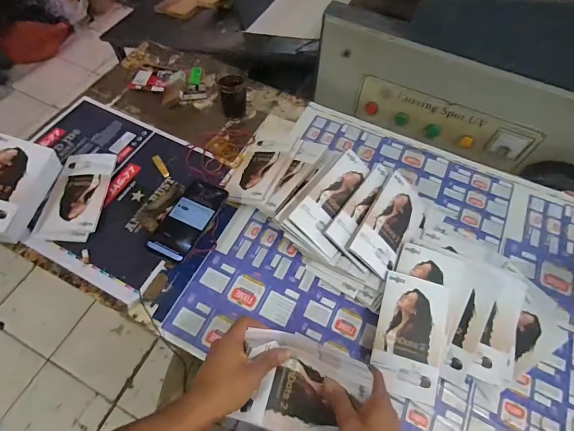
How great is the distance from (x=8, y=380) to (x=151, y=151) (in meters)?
1.066

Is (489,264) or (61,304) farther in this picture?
(61,304)

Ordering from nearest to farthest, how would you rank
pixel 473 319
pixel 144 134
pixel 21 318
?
1. pixel 473 319
2. pixel 144 134
3. pixel 21 318

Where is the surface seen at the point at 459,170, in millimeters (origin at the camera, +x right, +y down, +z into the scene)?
(367, -96, 724)

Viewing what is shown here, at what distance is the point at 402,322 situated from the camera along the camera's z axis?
532 millimetres

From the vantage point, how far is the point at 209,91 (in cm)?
81.6

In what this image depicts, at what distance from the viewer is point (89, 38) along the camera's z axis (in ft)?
6.663

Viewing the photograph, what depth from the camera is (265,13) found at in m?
1.116

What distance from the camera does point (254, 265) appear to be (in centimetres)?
61.0

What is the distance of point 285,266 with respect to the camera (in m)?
0.613

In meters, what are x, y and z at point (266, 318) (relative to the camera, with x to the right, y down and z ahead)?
(-0.034, 0.171, 0.567)

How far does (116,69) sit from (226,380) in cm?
80.7

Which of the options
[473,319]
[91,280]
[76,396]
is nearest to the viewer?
[473,319]

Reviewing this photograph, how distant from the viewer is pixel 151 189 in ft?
2.270

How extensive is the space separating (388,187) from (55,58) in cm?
225.4

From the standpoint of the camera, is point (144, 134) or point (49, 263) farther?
point (144, 134)

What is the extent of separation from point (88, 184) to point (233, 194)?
284mm

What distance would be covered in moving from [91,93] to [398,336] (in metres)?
0.844

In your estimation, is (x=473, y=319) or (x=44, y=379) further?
(x=44, y=379)

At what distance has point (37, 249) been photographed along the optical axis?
0.605 m

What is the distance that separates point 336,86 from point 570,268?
60.0 cm

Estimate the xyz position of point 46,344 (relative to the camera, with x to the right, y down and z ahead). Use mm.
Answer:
(-869, 464, 1229)

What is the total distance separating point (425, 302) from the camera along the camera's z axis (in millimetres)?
544
